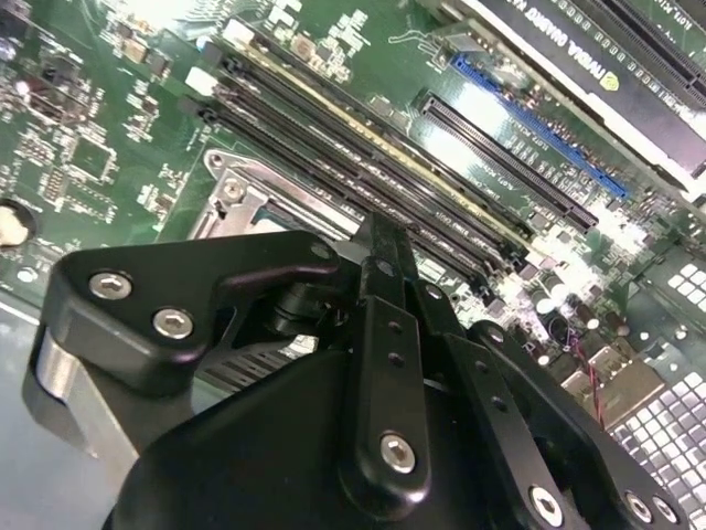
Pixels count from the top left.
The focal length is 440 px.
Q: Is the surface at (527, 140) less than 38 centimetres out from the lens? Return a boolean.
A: True
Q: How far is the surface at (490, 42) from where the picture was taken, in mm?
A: Approx. 100 millimetres
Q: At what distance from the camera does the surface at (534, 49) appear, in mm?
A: Approx. 101 millimetres
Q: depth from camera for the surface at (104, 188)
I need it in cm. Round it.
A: Approx. 19 centimetres
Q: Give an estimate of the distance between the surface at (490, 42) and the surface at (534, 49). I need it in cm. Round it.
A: Approx. 1 centimetre
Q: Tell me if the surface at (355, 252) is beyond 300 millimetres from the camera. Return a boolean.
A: False
